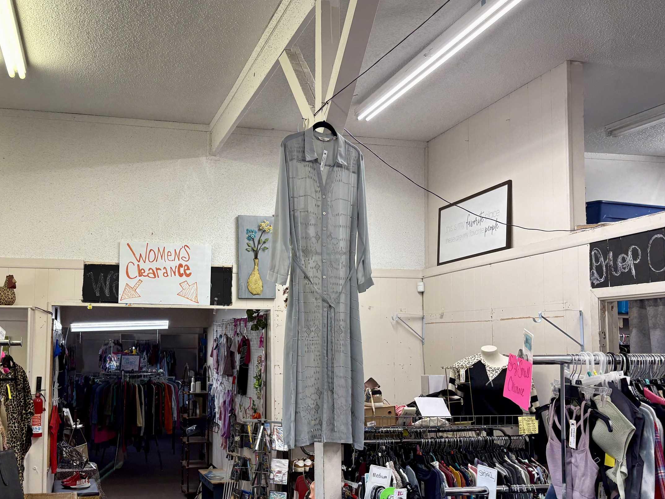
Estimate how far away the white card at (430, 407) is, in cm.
443.0
